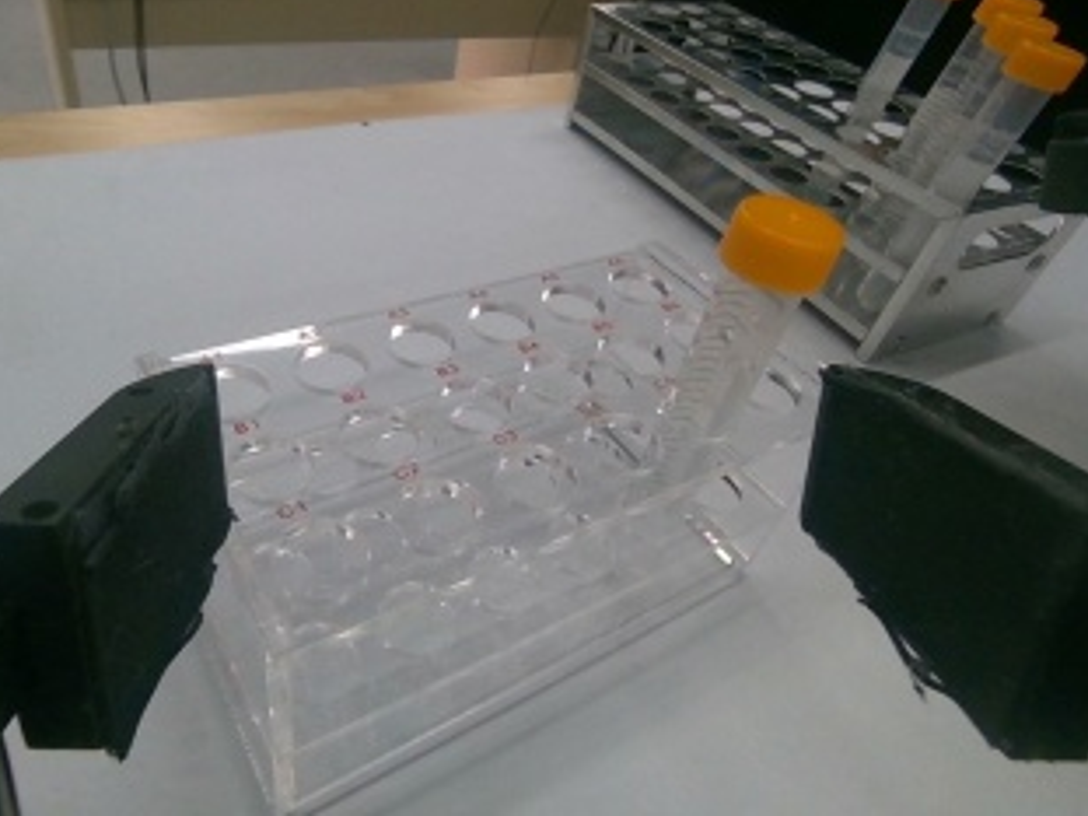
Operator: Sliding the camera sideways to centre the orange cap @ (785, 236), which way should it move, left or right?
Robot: Right.
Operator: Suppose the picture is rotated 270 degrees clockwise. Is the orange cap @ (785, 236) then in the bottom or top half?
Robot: Top.
